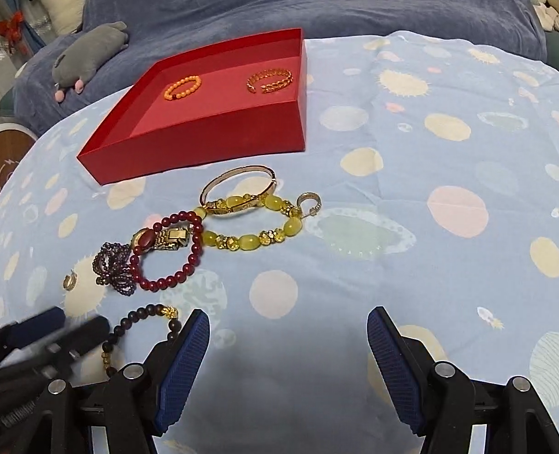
Q: I want to know how far the surface at (469, 283) is from the camera. Answer in a sentence.
A: The surface at (469, 283) is at a depth of 6 inches.
Q: Give the depth of the surface at (105, 183) relative to the camera. Answer in a sentence.
A: In this image, the depth of the surface at (105, 183) is roughly 11 inches.
Q: How far is the surface at (246, 171) from me, looking through this camera? Answer in a sentence.
A: From the look of it, the surface at (246, 171) is 9 inches from the camera.
Q: Tell me the distance between the surface at (469, 283) and the surface at (296, 260). Answer in a sentence.
A: In the real scene, the surface at (469, 283) and the surface at (296, 260) are separated by 4 inches, point to point.
